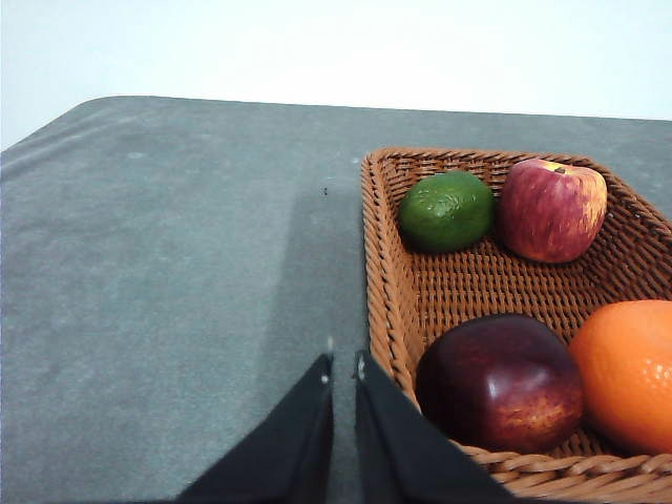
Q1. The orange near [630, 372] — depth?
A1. 20.1 cm.

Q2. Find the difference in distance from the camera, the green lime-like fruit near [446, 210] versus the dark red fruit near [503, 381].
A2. 14.2 cm.

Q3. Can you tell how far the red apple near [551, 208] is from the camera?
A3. 31.9 cm.

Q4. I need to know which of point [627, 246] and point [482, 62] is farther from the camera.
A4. Point [482, 62].

